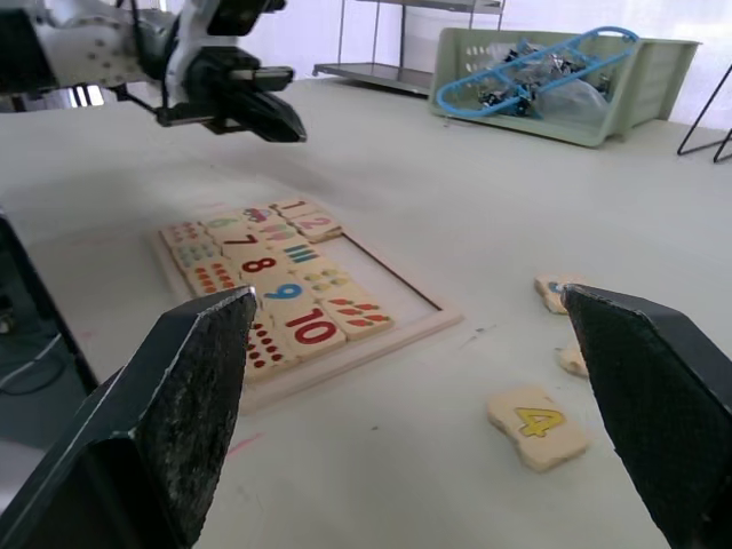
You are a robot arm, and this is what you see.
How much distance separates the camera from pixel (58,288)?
Around 26.5 centimeters.
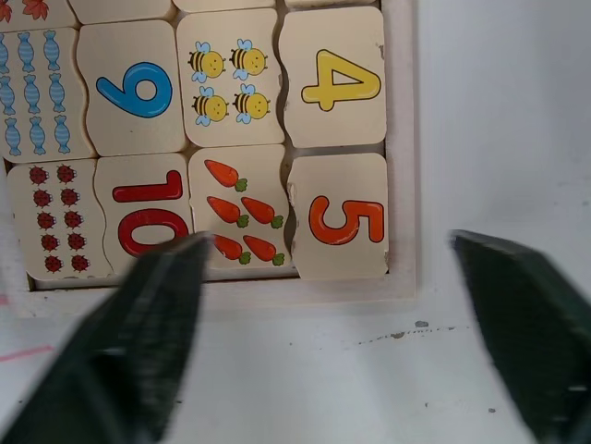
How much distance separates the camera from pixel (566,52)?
Around 9.7 centimeters.
